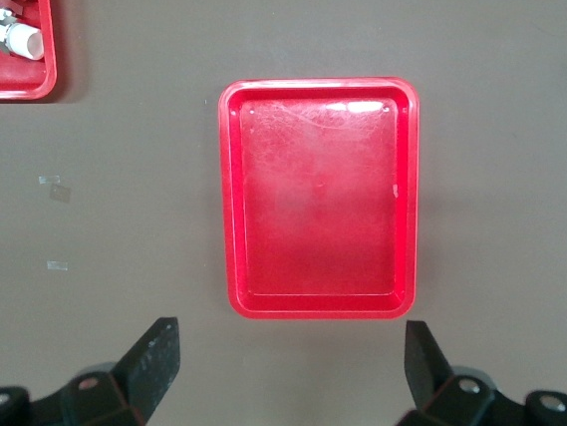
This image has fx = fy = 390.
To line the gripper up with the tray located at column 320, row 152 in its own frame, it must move 2.6 inches up.
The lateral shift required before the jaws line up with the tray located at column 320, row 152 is 0.5 inches to the right.
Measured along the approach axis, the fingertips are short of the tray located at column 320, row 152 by 15.2 inches.
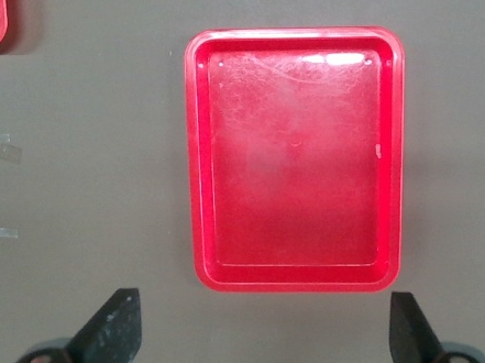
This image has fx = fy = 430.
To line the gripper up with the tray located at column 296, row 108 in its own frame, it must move 2.5 inches up.
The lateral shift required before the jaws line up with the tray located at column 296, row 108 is 0.5 inches to the right.
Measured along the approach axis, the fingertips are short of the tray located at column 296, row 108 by 15.3 inches.
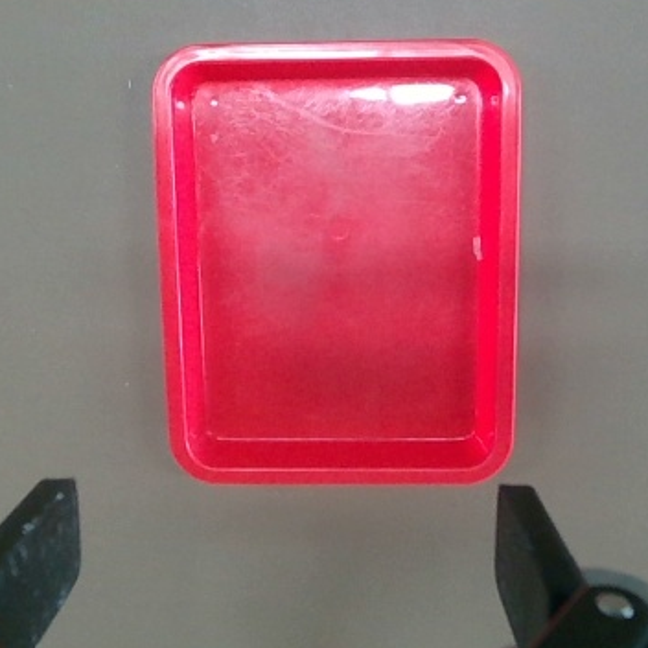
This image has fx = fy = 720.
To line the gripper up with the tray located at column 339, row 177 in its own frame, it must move 2.5 inches up.
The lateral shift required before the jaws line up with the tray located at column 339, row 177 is 0.5 inches to the right.
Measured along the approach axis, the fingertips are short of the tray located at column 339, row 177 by 15.3 inches.
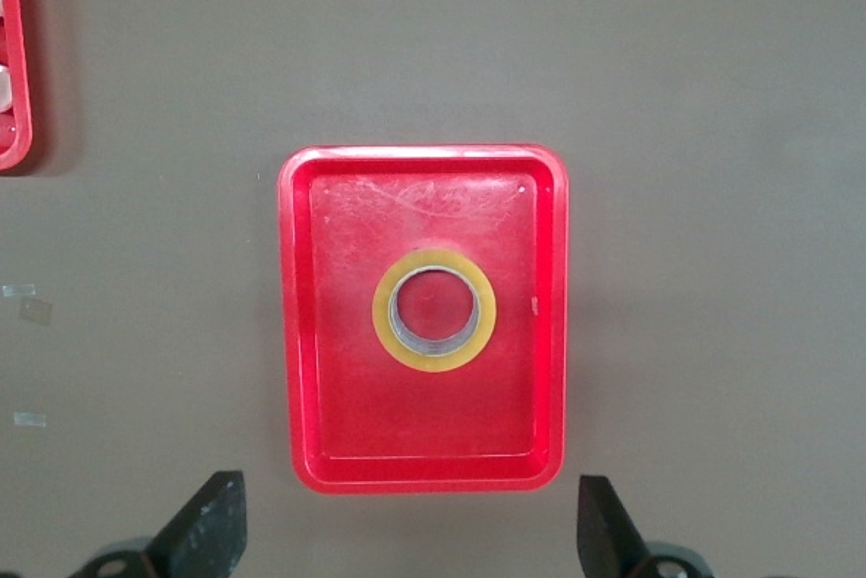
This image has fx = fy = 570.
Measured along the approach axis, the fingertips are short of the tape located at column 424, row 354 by 13.5 inches.
